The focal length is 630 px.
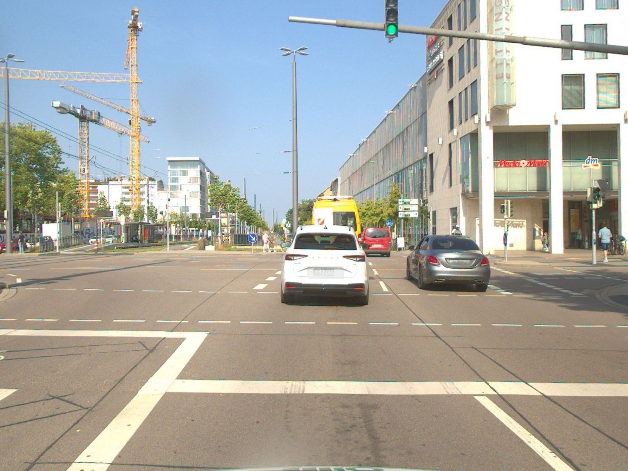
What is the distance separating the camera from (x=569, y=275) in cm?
2194

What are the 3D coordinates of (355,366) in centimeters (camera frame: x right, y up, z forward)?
(48, -144, 731)

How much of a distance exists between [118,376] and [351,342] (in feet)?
11.0

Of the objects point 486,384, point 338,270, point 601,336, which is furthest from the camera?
point 338,270

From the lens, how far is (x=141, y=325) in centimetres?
1007

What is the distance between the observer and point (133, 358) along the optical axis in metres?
7.48

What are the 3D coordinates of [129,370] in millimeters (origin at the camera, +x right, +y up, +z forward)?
(-2042, -1421, 6981)

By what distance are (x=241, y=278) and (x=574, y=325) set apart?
11383mm

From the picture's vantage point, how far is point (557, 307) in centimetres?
1327

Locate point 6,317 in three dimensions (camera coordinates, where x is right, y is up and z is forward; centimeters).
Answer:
(-522, -132, 1063)

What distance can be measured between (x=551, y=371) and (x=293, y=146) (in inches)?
1663

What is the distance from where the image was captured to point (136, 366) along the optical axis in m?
7.19

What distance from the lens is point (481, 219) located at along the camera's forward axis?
48.1 metres

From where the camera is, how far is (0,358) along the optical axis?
726 centimetres

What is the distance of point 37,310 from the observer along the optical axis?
11550 millimetres

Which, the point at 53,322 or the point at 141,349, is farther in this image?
the point at 53,322

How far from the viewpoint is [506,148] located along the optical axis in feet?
168

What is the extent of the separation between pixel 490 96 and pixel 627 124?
1036cm

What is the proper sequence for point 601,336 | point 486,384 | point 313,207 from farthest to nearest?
point 313,207, point 601,336, point 486,384

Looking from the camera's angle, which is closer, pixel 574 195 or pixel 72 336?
pixel 72 336

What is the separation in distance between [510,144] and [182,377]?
48.3 metres

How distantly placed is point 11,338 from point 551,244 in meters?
44.8

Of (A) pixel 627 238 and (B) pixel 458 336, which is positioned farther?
(A) pixel 627 238
